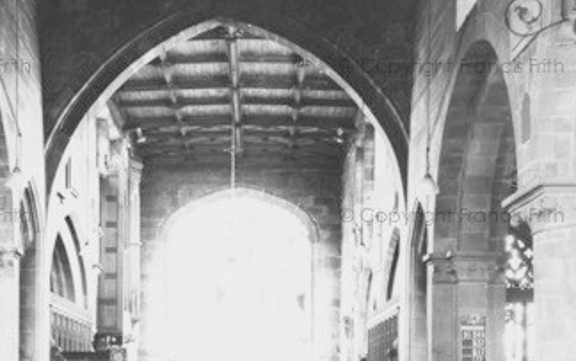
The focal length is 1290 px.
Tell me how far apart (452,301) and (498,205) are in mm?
1577

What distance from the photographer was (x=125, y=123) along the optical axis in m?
32.9

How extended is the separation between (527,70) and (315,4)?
8515mm

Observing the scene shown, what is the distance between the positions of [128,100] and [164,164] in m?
5.90

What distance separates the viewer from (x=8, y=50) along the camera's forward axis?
1861 centimetres

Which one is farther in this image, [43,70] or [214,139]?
[214,139]

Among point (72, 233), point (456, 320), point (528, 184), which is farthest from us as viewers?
point (72, 233)

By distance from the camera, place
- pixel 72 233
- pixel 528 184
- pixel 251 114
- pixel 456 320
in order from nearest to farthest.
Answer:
pixel 528 184 < pixel 456 320 < pixel 72 233 < pixel 251 114

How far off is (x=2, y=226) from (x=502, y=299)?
24.3ft

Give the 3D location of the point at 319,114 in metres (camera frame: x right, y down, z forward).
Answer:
(0.76, -1.62, 32.10)

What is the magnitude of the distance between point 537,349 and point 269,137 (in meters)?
22.1

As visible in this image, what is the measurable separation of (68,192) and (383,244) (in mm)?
6531

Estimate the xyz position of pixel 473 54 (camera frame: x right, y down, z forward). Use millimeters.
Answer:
(2411, -1639, 17055)

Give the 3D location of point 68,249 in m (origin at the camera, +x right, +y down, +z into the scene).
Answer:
(-4.46, 1.41, 26.08)

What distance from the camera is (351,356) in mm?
33193

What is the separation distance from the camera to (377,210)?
27.2 meters

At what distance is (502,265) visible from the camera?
19102mm

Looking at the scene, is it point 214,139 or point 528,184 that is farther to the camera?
point 214,139

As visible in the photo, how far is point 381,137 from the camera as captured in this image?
2350 centimetres

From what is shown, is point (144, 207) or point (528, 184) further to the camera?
point (144, 207)

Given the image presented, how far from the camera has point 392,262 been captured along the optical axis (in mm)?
25544

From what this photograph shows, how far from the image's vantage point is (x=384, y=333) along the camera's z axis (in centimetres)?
2537

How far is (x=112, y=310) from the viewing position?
30.4m
